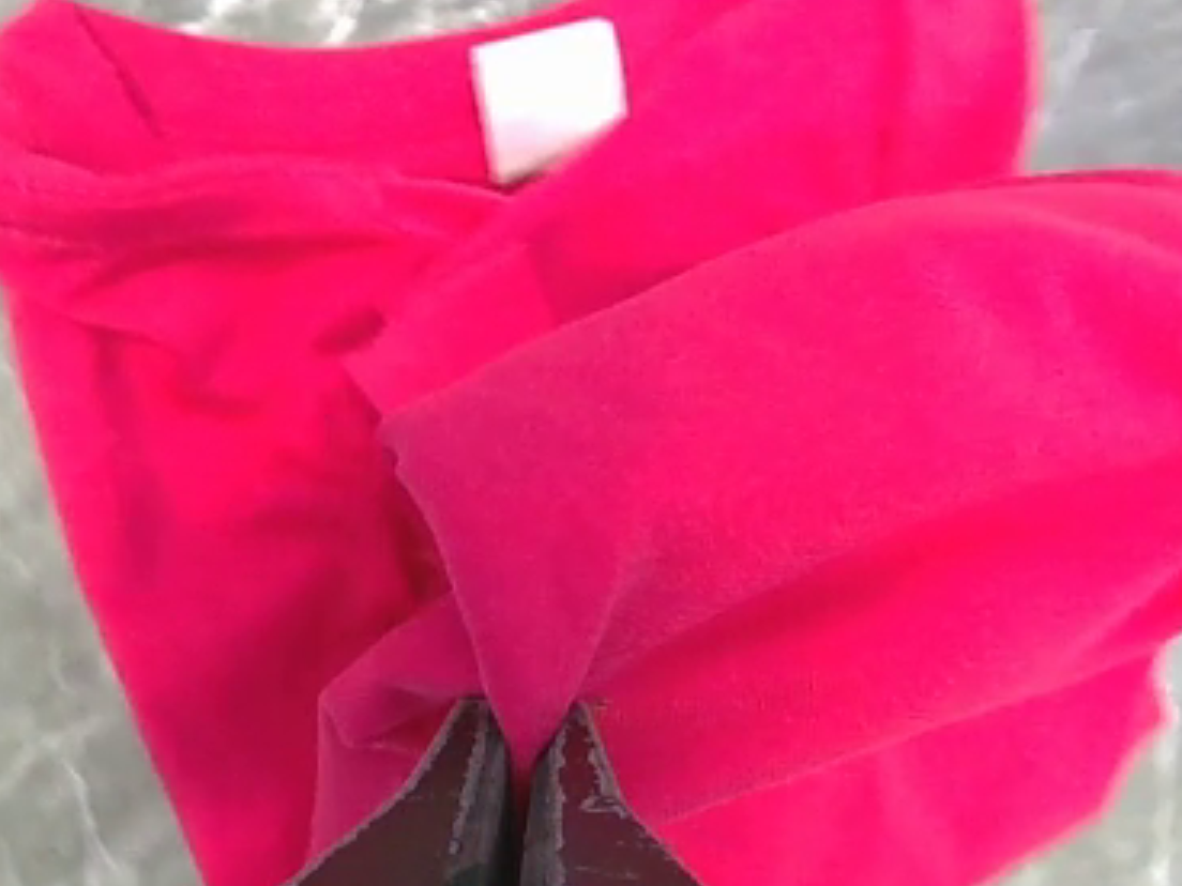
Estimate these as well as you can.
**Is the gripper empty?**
No, it's pinching fabric.

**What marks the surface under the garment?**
It is grey with pale, marble-like veins.

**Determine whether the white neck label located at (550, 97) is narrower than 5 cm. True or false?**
True

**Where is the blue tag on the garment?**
The tag is white, not blue; it's inside the neckline.

